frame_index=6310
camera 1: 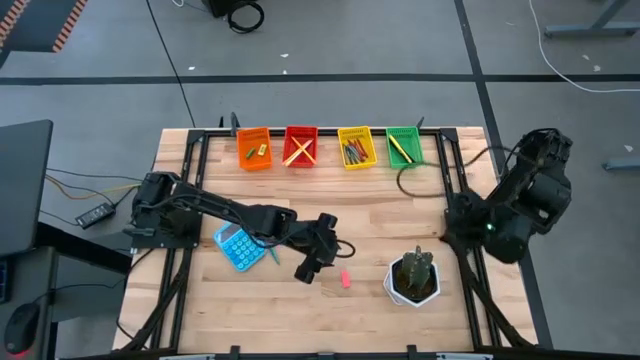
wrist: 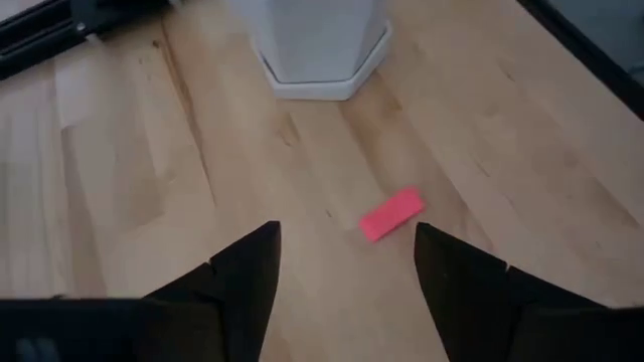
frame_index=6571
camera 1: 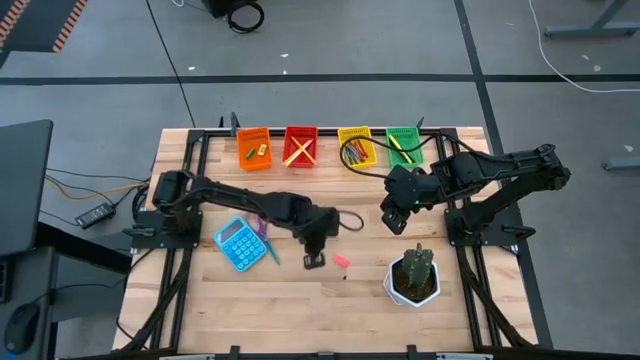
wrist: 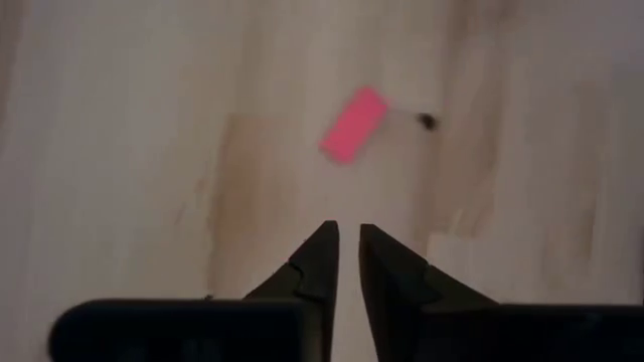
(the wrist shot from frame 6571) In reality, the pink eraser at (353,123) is 24 millimeters wide.
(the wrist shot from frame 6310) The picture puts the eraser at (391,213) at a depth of 255 millimeters.
